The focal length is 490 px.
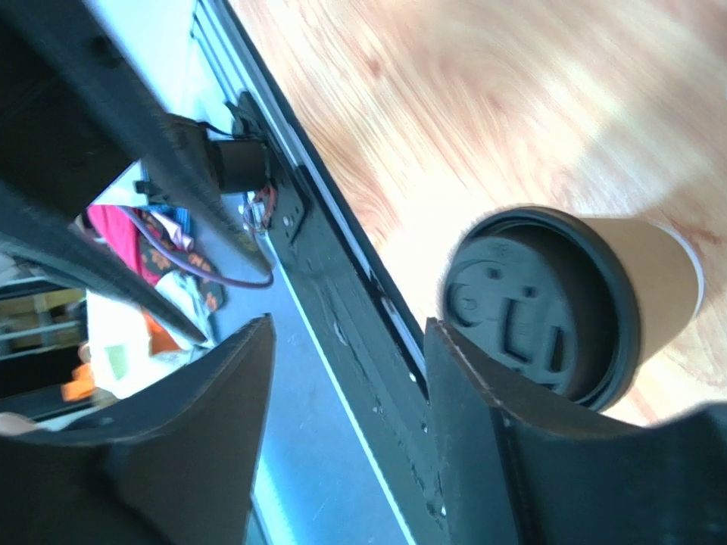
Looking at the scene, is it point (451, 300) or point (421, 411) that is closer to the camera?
point (451, 300)

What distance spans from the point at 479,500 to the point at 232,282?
698 mm

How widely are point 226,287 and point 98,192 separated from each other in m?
0.652

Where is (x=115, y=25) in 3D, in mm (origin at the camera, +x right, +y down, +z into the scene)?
(-349, -348, 670)

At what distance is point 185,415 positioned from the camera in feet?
0.244

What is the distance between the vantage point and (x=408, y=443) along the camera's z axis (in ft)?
1.435

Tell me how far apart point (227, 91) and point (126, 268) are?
22.09 inches

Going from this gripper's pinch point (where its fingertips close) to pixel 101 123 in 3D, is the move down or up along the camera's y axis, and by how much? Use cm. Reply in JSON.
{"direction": "up", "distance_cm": 6.0}

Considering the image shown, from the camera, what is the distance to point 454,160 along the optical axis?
0.342 meters

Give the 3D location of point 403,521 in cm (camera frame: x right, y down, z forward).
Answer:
(3.7, 23.7, 46.4)

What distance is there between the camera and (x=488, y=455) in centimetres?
7.5

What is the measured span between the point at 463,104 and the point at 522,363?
0.662 feet

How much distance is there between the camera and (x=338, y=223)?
0.488 meters

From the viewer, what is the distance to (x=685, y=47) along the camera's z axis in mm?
218

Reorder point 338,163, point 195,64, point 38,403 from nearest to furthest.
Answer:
point 338,163 < point 195,64 < point 38,403

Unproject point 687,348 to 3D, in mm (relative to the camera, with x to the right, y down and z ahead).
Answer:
(157, 37, 239)

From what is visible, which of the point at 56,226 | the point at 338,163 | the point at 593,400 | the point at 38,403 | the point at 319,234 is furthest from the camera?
the point at 38,403

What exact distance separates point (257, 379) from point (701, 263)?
0.701ft

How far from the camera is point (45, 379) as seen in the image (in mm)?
4079

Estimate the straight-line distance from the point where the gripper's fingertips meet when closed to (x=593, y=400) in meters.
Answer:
0.099

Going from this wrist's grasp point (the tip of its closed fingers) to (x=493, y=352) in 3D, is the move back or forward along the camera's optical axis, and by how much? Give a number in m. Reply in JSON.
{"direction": "forward", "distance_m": 0.049}

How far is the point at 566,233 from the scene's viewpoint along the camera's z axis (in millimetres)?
177

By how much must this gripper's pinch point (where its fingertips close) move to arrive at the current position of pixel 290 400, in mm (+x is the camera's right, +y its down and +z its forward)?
(-92, 153, 495)

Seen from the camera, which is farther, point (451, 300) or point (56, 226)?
point (451, 300)

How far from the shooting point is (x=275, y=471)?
739mm

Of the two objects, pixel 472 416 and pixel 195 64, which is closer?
pixel 472 416

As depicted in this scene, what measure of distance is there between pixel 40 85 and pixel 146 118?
0.028 m
